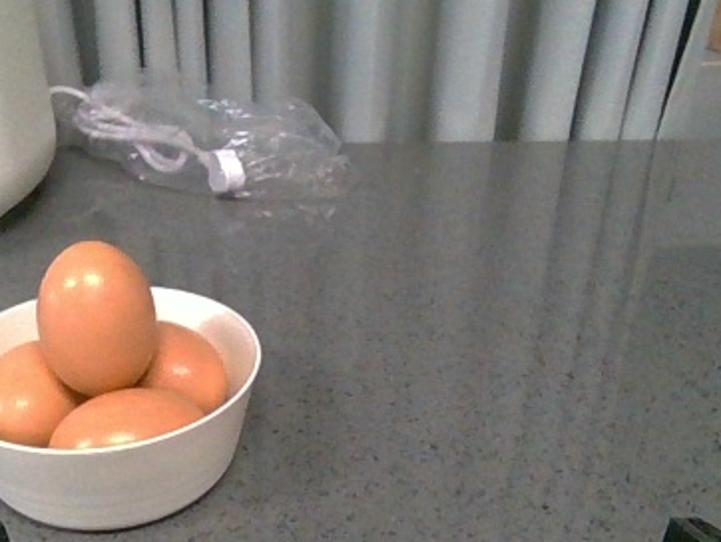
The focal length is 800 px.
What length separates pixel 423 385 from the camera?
0.362 meters

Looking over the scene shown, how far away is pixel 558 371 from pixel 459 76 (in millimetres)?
419

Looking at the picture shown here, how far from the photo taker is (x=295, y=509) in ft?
0.913

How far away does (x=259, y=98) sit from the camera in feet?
2.337

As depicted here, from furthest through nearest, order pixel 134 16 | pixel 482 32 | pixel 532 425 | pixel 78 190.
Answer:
pixel 482 32 → pixel 134 16 → pixel 78 190 → pixel 532 425

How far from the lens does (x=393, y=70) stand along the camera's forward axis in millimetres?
732

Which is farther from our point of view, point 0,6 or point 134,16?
point 134,16

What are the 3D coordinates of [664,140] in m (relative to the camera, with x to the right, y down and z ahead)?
(0.264, -0.112, 0.753)

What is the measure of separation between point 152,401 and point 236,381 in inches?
1.64

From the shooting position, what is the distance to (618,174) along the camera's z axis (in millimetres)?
662

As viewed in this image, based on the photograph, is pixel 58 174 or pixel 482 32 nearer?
pixel 58 174

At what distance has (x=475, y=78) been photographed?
734mm

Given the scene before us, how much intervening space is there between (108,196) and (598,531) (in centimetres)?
43.0

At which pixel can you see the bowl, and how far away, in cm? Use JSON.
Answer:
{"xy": [98, 475], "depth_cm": 23.4}

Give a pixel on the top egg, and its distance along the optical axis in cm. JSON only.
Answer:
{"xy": [98, 319], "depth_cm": 25.9}

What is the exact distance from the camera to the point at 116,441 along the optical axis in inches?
9.50

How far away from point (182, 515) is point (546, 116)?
58.7 centimetres

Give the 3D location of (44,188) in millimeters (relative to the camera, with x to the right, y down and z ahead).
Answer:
(-242, -64, 594)

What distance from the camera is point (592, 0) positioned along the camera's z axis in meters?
0.715
